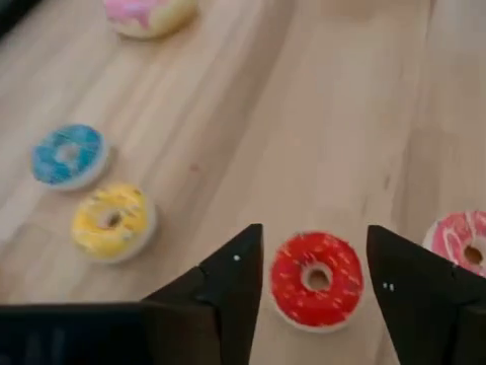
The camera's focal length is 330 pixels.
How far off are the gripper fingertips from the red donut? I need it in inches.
The gap is 2.1 inches.
